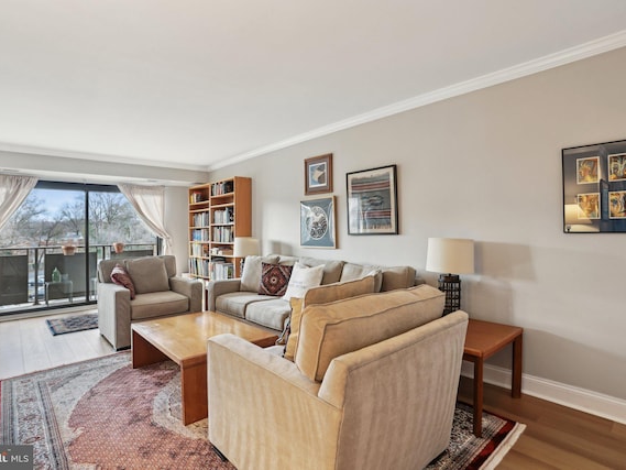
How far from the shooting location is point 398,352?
1.39 metres

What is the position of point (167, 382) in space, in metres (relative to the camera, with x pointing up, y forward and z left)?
(-1.18, 2.79, 1.17)

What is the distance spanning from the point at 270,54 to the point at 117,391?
2.70 metres

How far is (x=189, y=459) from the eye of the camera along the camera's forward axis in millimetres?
1853

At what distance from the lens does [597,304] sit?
2.30m

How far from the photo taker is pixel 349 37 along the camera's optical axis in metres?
2.15

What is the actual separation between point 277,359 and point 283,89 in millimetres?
2250

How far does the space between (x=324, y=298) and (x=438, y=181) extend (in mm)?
1902

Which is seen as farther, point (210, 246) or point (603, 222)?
point (210, 246)

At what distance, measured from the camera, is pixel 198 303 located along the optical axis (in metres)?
4.23

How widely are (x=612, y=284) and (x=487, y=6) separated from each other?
72.9 inches

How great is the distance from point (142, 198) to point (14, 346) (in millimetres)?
2984

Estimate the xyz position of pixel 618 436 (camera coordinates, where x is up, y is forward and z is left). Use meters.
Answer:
(-1.18, 2.07, -1.79)

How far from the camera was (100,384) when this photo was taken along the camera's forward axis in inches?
108

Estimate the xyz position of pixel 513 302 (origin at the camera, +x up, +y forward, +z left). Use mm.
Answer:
(-505, 2644, -1505)

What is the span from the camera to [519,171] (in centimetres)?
259

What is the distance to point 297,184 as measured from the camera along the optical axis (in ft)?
14.7

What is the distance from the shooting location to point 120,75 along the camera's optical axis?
2.58m

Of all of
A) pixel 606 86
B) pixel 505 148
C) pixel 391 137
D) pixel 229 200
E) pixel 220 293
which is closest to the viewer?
pixel 606 86

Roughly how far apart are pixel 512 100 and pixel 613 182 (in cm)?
88

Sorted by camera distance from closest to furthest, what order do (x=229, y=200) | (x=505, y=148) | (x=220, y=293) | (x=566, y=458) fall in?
(x=566, y=458), (x=505, y=148), (x=220, y=293), (x=229, y=200)

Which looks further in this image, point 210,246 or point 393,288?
point 210,246
